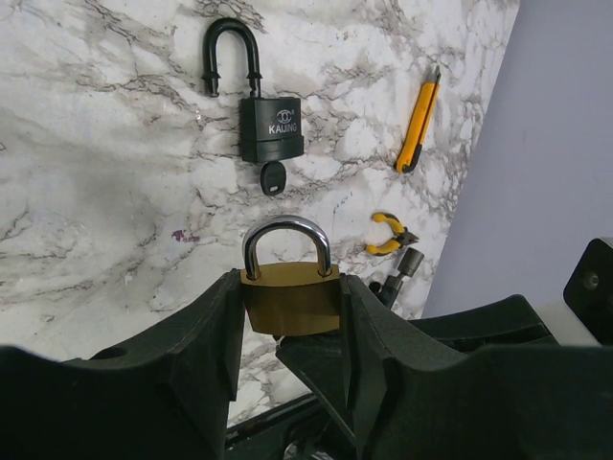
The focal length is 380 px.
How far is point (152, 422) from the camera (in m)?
0.059
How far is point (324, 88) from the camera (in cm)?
35.7
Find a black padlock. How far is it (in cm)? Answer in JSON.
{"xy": [271, 129], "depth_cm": 28.9}
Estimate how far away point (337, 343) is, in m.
0.160
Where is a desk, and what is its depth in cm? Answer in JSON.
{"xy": [96, 144], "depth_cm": 22.4}
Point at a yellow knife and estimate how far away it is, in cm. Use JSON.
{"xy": [419, 125], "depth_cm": 49.2}
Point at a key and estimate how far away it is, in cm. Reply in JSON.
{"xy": [272, 178], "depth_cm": 31.5}
